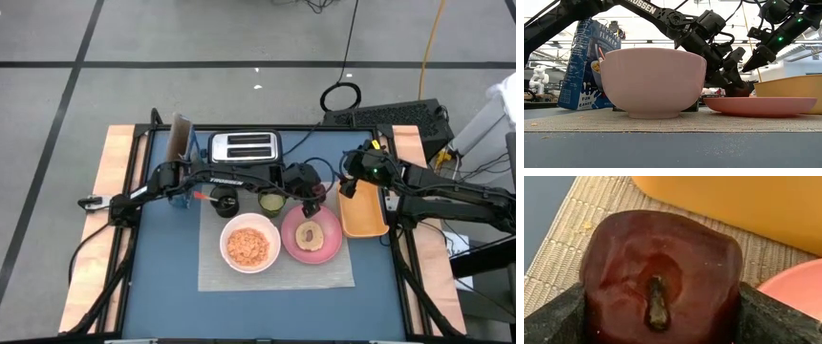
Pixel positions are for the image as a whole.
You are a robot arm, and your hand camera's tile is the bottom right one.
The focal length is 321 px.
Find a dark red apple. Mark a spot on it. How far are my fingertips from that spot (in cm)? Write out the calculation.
Where the fingertips would meet: at (660, 301), depth ~ 11.0 cm
Dark red apple: at (658, 306), depth ~ 9.4 cm
Ahead = object depth - fingertip depth = 9.4 - 11.0 = -1.6 cm
Right of the fingertips ~ -0.2 cm
Down from the fingertips ~ -0.1 cm
Distance = sqrt(ahead**2 + right**2 + down**2) = sqrt((-1.6)**2 + (-0.2)**2 + (-0.1)**2) = 1.6 cm
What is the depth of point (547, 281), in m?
0.166
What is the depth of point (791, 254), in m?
0.193
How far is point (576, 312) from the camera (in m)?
0.087
